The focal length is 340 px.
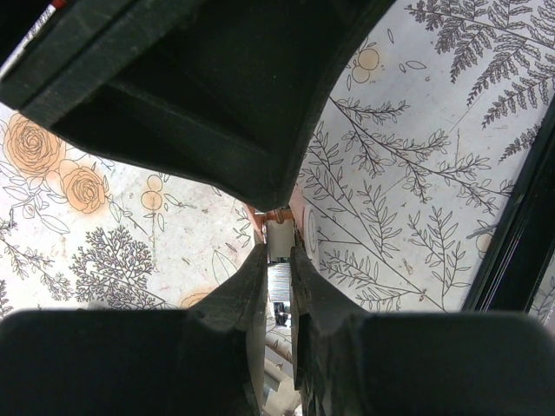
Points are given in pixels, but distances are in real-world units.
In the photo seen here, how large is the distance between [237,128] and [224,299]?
43 mm

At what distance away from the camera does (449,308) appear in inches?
6.73

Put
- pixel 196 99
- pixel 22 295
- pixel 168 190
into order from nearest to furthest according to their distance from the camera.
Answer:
pixel 196 99
pixel 168 190
pixel 22 295

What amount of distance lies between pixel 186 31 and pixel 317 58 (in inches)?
1.01

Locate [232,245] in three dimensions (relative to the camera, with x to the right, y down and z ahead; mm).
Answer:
(-25, 20, 187)

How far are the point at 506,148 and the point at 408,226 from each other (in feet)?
0.19

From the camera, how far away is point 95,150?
0.08 meters

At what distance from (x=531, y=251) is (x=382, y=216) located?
0.07 meters

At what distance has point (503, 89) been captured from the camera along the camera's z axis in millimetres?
153

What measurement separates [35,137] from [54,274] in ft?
0.27

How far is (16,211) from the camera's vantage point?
0.684ft

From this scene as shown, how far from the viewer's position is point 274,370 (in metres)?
0.19

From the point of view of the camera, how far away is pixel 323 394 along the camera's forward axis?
0.161 feet

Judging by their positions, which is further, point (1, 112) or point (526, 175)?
point (1, 112)

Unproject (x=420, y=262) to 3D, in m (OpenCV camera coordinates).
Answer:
(0.072, 0.028, 0.170)

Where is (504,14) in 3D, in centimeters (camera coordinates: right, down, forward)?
(10.1, -8.6, 14.9)

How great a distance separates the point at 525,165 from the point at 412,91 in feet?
0.20

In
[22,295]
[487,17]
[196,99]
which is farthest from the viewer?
[22,295]

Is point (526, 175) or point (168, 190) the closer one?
point (526, 175)

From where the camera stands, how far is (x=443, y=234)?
0.17 m

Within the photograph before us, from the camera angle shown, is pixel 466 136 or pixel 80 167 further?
pixel 80 167

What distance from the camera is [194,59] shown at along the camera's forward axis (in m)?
0.07

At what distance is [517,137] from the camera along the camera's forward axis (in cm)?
15.5
